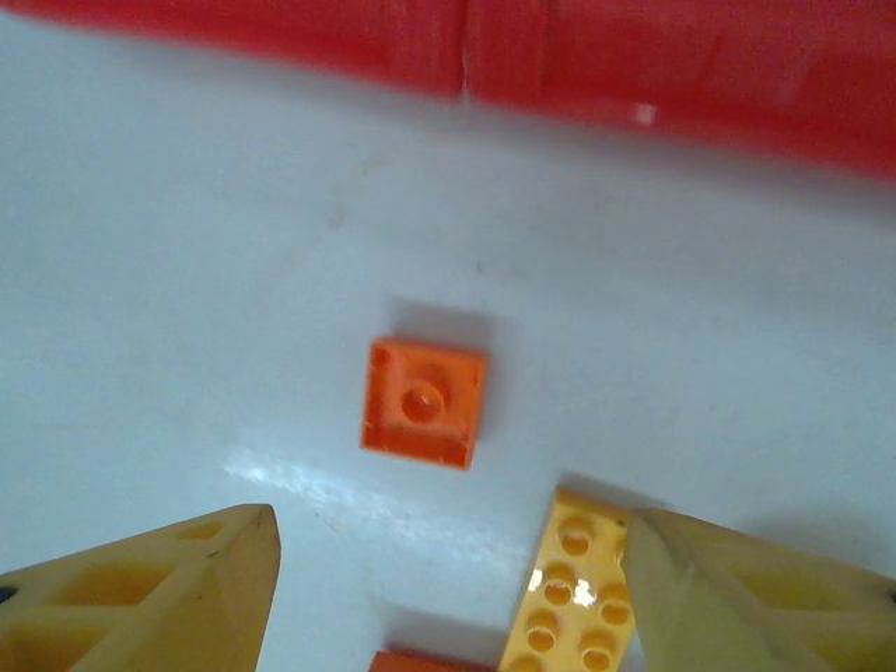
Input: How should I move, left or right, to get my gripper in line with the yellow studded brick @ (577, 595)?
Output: Right
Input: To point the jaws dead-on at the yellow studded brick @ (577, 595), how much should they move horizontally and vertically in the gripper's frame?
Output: Right 3.5 centimetres, down 6.2 centimetres
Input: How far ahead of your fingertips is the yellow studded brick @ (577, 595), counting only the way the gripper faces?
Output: Roughly 3.6 centimetres
